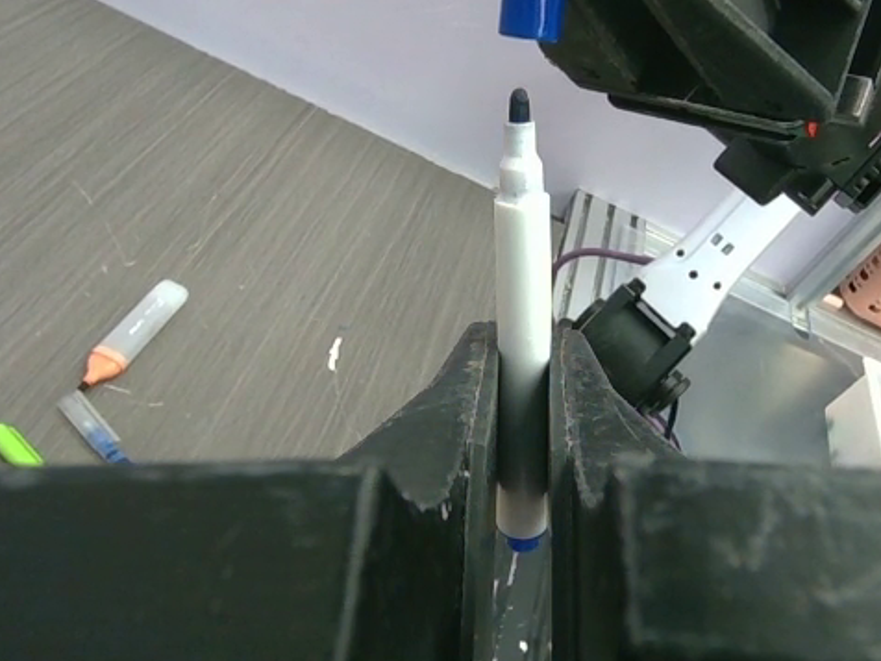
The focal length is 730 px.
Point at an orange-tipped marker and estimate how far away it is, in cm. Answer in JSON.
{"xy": [110, 358], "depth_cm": 47.8}
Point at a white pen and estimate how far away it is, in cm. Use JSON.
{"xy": [521, 200], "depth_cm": 11.3}
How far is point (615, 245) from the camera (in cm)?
80.7
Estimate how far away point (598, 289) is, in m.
0.743
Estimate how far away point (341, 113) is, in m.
0.833
